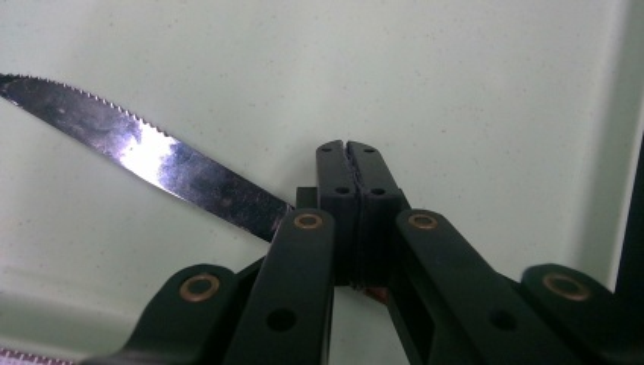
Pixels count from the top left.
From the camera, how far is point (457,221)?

11.9 cm

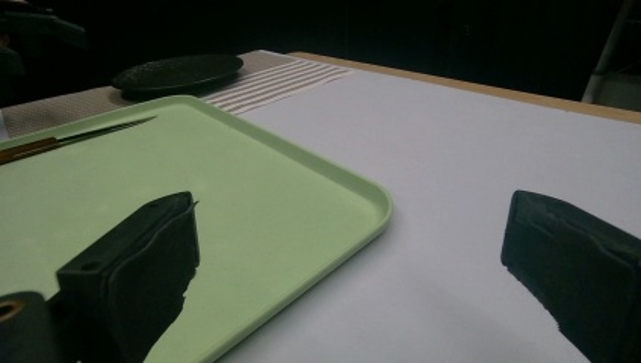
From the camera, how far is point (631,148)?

29.8 cm

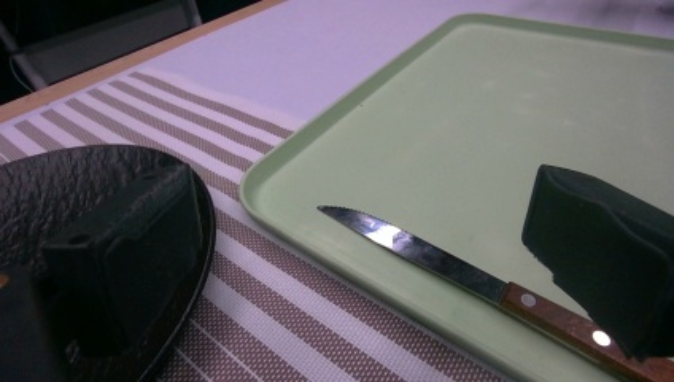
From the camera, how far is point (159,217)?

7.0 cm

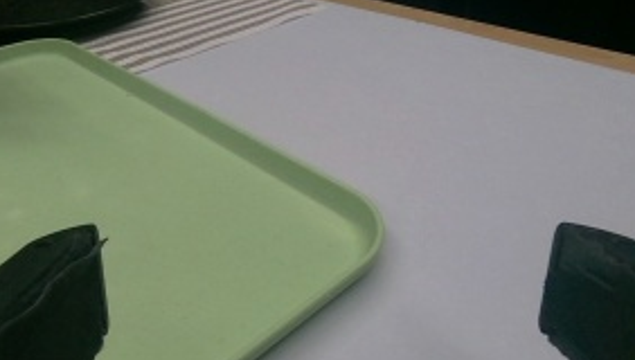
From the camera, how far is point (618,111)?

34.1 cm

